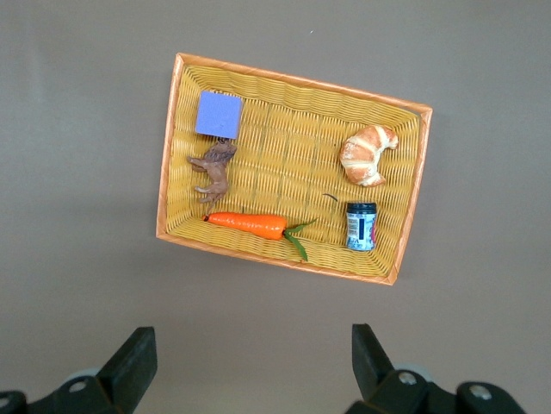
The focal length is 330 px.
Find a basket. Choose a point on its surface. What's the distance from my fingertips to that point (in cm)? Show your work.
Where the fingertips would meet: at (255, 329), depth: about 16.4 cm
Basket: at (297, 120), depth: about 56.2 cm
Ahead = object depth - fingertip depth = 56.2 - 16.4 = 39.8 cm
Right of the fingertips: about 4.4 cm
Down from the fingertips: about -20.8 cm
Straight-line distance = sqrt(ahead^2 + right^2 + down^2) = sqrt(39.8^2 + 4.4^2 + (-20.8)^2) = 45.1 cm
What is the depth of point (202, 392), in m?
0.624
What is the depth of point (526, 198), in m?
0.580
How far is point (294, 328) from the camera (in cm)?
60.8
